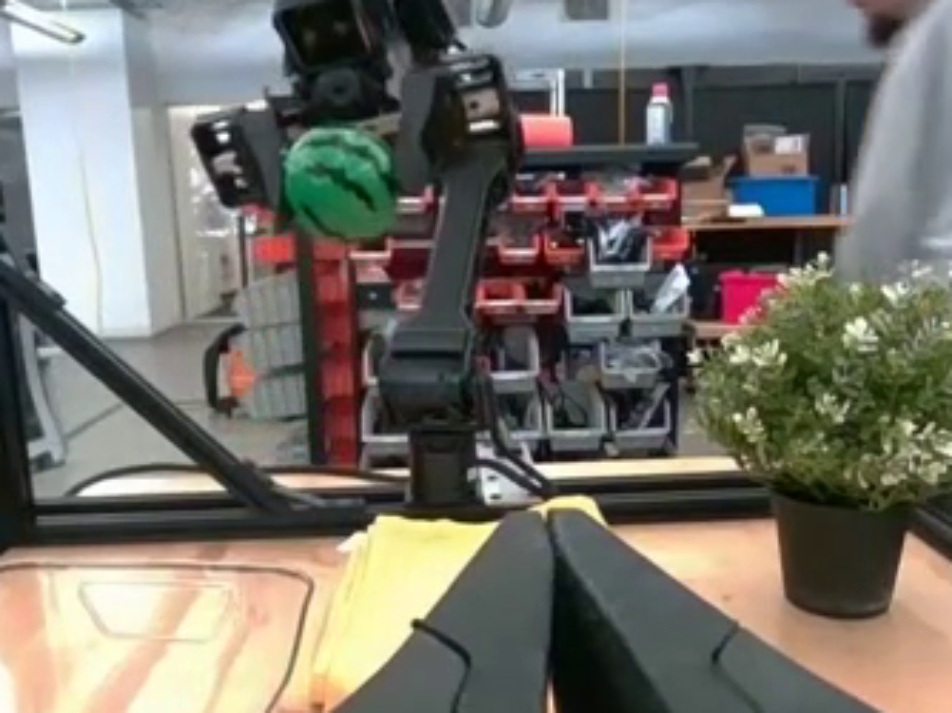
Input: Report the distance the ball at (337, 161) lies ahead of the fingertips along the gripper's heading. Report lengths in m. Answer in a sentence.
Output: The approach depth from the fingertips to the ball at (337, 161) is about 0.366 m.
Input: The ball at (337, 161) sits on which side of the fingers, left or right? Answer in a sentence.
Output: In the photo, the ball at (337, 161) is found to the left of the gripper.
